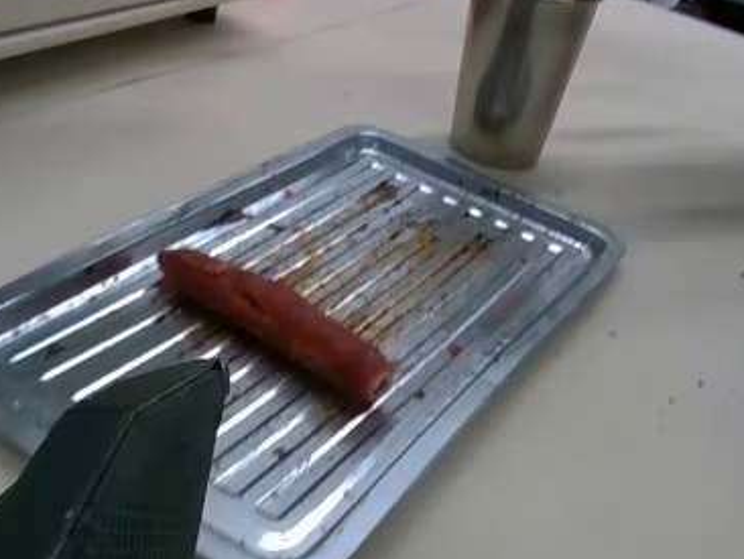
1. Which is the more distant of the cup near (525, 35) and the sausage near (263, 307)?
I'd go with the cup.
